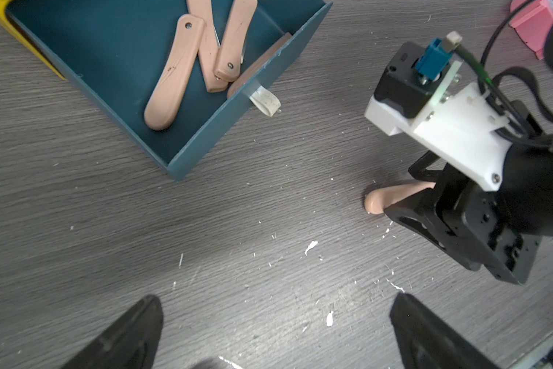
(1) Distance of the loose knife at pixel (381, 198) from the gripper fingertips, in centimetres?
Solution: 18.3
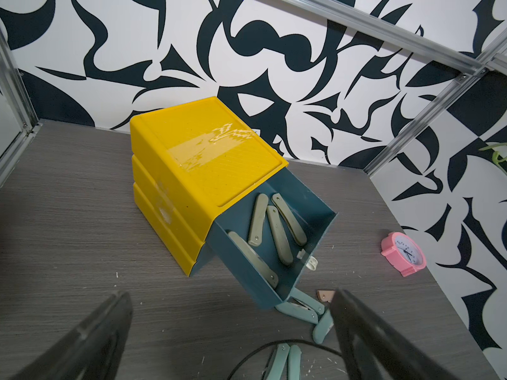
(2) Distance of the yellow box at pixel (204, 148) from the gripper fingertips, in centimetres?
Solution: 26.0
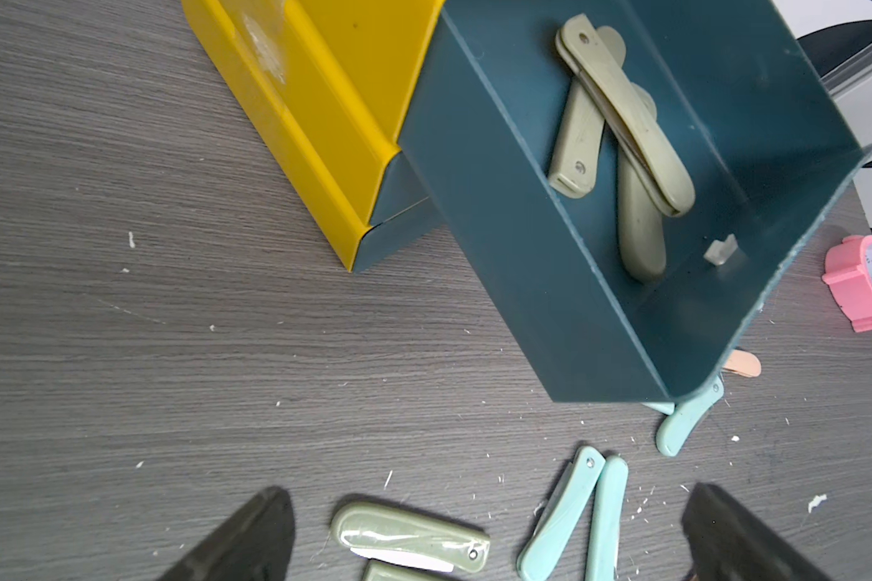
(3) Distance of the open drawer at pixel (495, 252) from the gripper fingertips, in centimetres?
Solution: 7.4
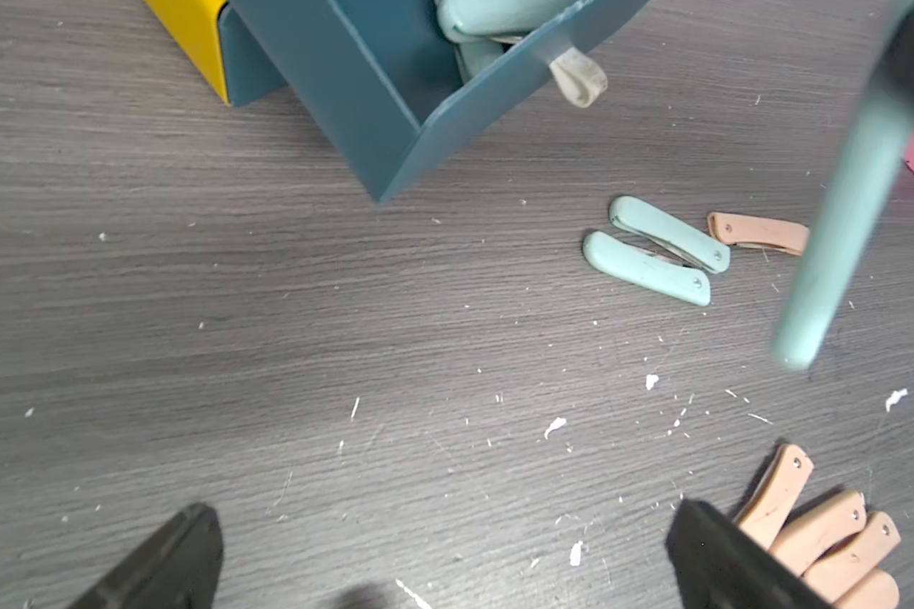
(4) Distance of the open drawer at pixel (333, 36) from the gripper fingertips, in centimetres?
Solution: 12.7
